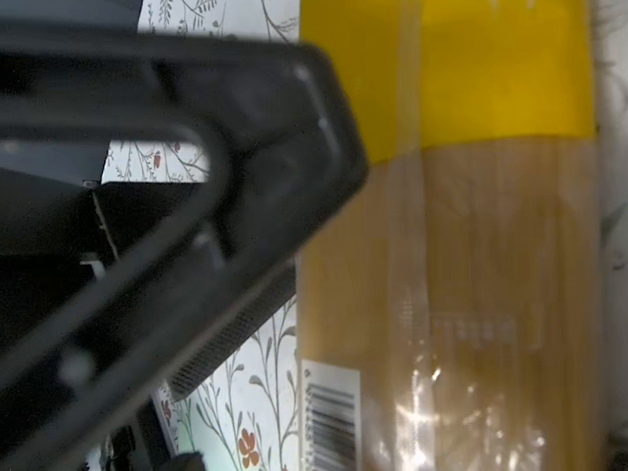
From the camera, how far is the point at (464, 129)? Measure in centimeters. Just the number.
8.4
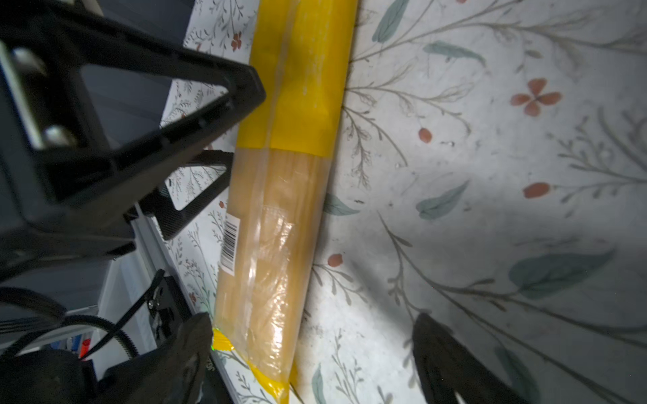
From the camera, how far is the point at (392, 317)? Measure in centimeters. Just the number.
12.1
